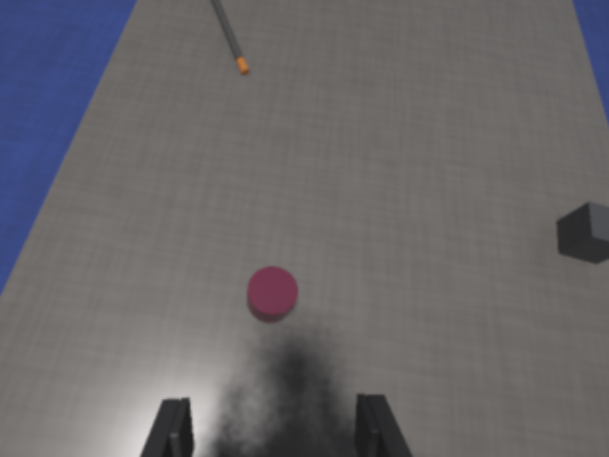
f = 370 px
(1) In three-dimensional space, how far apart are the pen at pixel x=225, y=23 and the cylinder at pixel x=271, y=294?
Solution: Approx. 244 mm.
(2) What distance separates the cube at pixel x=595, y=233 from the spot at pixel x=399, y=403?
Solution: Approx. 165 mm.
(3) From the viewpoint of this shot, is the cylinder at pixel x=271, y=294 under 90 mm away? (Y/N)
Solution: N.
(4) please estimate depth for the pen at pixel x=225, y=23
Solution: Approx. 322 mm.
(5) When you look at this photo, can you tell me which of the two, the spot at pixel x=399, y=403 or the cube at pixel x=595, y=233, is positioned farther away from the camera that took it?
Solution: The cube at pixel x=595, y=233.
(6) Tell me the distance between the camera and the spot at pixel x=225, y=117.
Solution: Approx. 284 mm.
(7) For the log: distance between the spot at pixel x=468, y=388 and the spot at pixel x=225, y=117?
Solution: Approx. 244 mm.
